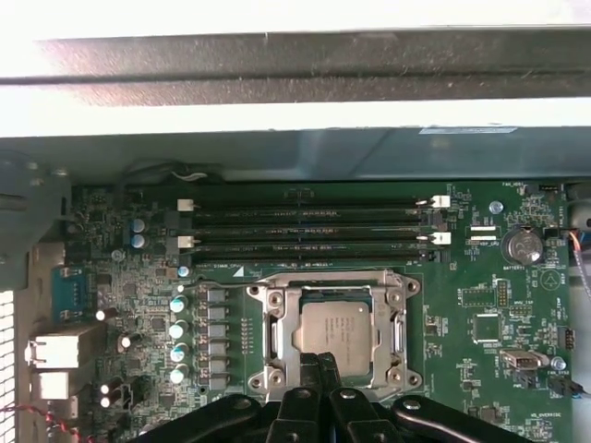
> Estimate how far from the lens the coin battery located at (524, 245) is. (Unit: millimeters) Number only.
214
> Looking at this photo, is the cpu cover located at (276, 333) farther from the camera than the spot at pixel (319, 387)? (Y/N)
Y
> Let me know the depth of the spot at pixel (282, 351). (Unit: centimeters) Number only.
21.0
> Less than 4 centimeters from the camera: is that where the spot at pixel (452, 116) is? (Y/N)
N
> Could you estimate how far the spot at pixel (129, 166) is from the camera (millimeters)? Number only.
177
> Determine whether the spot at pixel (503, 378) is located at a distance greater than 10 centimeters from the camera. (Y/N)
Y
